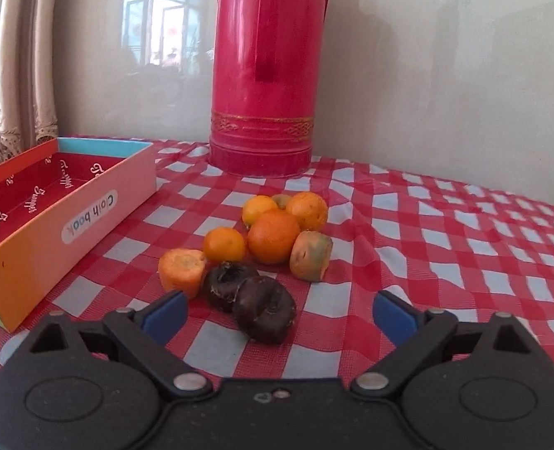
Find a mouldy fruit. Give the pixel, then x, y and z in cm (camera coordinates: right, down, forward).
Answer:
(311,256), at (2.4, 2.2, 21.4)

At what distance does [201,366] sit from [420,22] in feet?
1.77

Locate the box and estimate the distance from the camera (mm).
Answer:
(41,254), 170 mm

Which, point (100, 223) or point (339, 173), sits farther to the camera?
point (339, 173)

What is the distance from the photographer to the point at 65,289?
18.9 cm

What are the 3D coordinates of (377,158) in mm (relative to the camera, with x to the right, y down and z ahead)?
(172, -115, 504)

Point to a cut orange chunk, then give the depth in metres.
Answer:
(182,269), 0.190 metres

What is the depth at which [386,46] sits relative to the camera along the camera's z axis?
1.367 feet

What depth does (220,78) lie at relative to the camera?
36.7 cm

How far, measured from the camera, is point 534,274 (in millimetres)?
238

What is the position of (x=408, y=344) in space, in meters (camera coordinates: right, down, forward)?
(0.033, 0.031, 0.070)

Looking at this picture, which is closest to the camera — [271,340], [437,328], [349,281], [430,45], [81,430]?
[81,430]

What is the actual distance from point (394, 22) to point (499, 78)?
8.12 inches

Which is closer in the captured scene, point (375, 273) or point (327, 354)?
point (327, 354)

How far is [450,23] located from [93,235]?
1.877ft

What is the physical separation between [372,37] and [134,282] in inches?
18.81

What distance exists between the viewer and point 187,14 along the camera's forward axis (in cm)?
45.5

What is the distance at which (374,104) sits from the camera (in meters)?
0.47

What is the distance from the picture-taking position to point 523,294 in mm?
211

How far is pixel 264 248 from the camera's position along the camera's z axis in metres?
0.22
